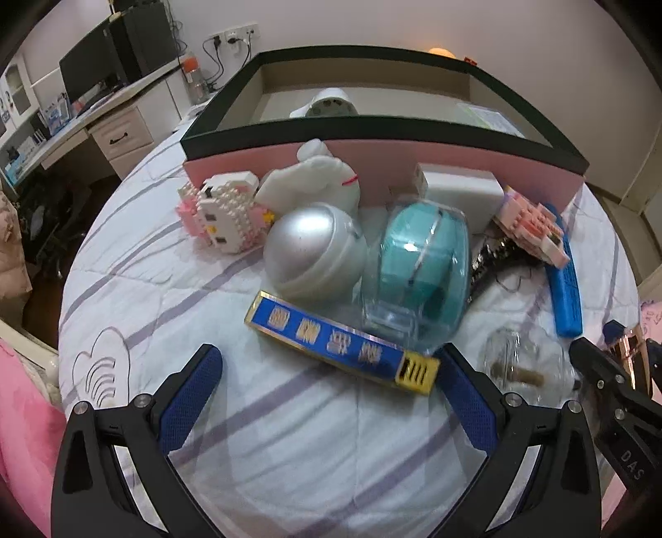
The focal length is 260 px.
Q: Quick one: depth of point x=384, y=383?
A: 8.4 cm, roughly.
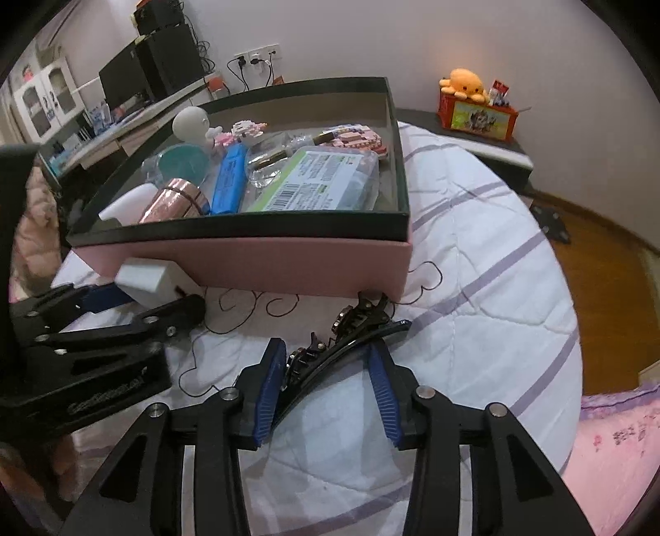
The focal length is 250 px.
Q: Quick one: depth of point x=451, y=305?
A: 12.0 cm, roughly.
